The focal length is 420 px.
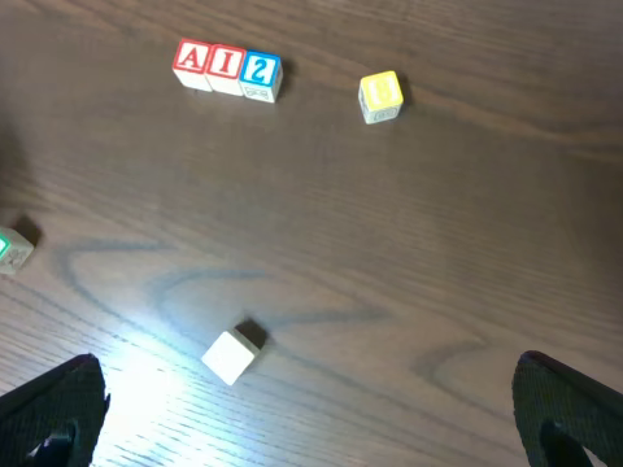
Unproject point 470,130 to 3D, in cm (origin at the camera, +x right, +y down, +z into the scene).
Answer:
(14.1, -9.1, 37.5)

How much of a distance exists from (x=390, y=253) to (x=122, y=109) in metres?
0.279

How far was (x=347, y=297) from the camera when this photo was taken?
0.357 meters

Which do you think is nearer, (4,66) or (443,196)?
(443,196)

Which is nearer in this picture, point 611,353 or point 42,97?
point 611,353

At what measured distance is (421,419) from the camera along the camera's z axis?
0.340 m

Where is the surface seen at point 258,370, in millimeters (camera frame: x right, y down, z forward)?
(-44, 114, 350)

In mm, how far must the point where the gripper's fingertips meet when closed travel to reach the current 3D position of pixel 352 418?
275

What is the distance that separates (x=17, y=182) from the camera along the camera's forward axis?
0.382 meters

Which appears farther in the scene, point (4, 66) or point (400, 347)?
point (4, 66)

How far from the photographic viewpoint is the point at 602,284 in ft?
1.152

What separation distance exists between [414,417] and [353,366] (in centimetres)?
6.2

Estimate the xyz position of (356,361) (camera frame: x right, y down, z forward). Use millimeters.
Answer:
(37, 105, 349)

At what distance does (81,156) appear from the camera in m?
0.384

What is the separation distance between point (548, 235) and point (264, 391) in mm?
272

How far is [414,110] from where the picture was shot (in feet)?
1.245

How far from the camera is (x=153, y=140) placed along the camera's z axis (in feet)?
1.258

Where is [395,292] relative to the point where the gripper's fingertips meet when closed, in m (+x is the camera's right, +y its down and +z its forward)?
(0.072, 0.015, 0.261)

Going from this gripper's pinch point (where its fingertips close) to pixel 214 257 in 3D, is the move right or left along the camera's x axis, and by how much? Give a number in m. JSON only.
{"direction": "left", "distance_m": 0.082}

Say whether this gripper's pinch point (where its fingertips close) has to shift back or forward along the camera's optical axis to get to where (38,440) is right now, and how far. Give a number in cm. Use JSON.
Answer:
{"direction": "back", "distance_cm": 2.1}

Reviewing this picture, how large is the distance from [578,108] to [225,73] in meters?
0.312

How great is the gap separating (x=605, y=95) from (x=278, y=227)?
0.313m

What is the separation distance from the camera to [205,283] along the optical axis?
0.363 metres

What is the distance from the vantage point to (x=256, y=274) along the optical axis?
14.26 inches

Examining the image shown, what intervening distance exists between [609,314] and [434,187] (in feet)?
0.575
